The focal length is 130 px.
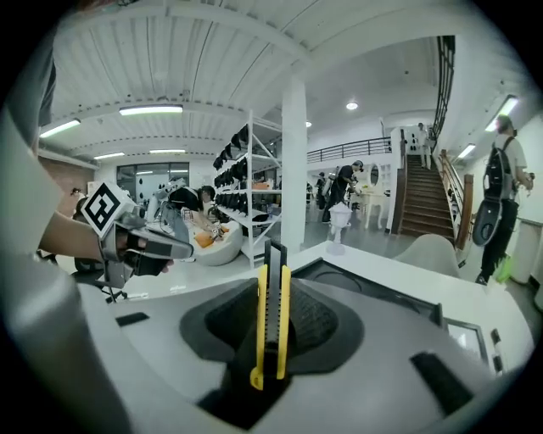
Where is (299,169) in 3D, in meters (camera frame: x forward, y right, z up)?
(1.557, 0.312, 0.602)

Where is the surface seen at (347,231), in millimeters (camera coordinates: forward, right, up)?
(2310, 1429, -287)

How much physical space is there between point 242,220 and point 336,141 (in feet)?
24.701

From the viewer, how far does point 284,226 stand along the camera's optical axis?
174.1cm

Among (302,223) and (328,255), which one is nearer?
(328,255)

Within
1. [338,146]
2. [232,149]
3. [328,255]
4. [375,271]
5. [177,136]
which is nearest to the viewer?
[375,271]

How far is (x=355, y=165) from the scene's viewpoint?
92.59 inches

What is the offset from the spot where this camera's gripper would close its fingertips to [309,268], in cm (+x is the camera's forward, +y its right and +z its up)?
(13.5, 7.6, -4.9)

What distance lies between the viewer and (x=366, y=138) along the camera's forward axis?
5.099m

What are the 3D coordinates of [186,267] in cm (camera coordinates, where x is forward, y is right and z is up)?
(167.6, -136.2, -77.6)

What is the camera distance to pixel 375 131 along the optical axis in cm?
474.0

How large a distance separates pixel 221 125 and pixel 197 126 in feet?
2.406

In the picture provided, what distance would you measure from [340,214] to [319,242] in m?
1.567

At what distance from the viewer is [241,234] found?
2004 mm

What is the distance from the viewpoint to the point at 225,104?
2.157 meters

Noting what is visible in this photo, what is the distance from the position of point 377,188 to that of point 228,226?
132.16 inches

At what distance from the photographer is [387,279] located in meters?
0.278

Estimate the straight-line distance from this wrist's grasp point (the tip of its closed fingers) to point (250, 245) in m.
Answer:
1.587

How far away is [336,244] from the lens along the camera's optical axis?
1.509 feet

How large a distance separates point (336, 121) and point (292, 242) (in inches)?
308.05

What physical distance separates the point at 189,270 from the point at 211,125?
379.3cm

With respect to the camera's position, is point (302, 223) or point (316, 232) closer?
point (302, 223)

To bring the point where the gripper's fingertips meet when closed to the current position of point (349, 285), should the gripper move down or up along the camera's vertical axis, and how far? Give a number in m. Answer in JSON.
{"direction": "down", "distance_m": 0.067}

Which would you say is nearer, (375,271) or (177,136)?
(375,271)

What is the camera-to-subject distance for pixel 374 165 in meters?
2.661

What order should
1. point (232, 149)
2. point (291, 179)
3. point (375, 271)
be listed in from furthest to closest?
point (232, 149)
point (291, 179)
point (375, 271)

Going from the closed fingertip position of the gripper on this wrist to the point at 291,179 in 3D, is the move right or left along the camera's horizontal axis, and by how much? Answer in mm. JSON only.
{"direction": "right", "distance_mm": 217}
